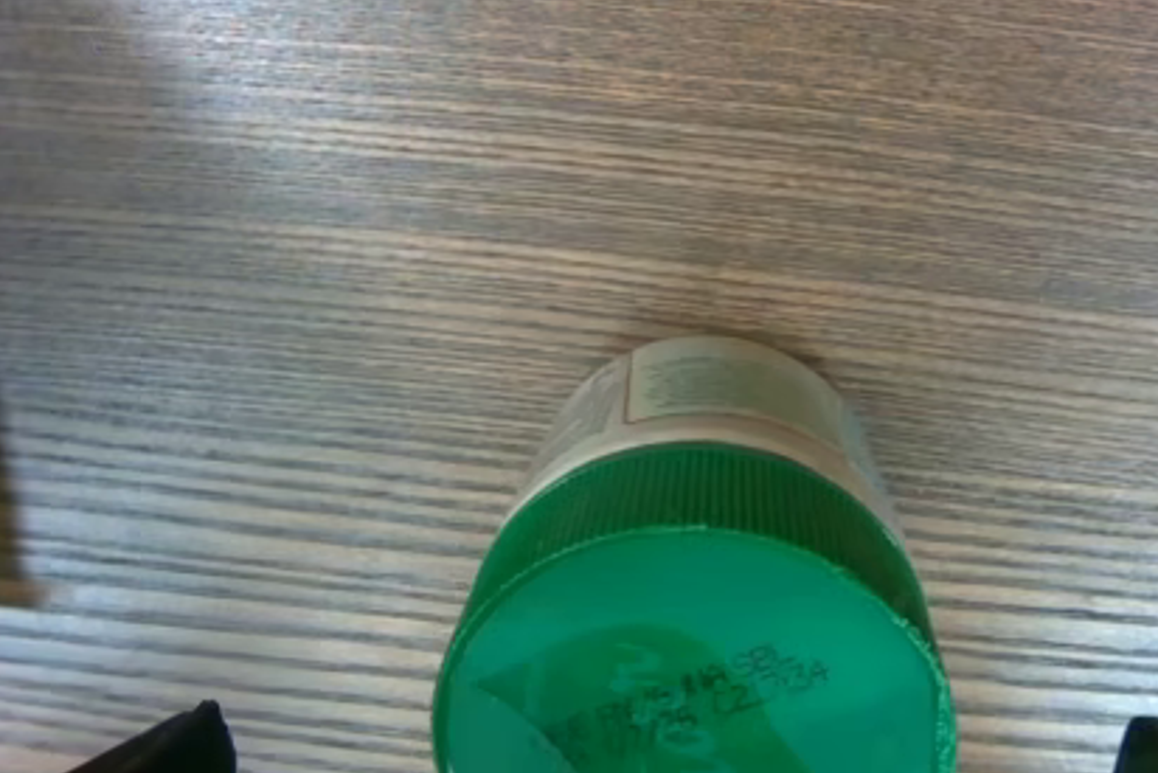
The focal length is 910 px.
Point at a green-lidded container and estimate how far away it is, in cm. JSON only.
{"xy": [695, 720], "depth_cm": 10.9}
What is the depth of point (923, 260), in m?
0.172
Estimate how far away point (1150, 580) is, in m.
0.192
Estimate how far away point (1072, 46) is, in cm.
15.7
